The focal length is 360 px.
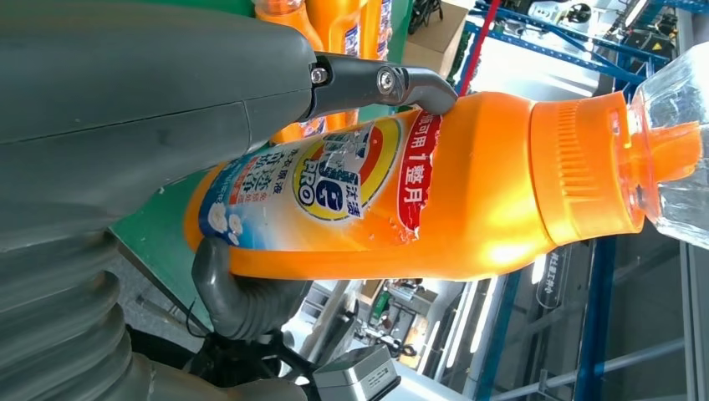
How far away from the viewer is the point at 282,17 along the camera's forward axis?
0.360m
